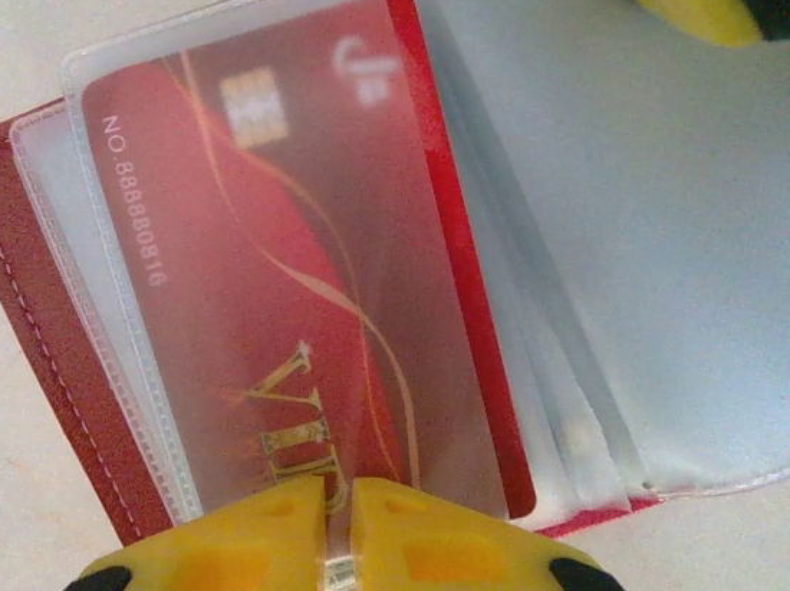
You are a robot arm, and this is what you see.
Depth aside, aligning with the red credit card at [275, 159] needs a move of 1 centimetre to the left and 5 centimetres up.
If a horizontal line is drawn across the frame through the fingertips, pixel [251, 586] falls below it.
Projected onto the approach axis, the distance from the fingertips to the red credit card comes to 2 centimetres.
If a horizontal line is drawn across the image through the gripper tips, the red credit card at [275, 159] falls above it.
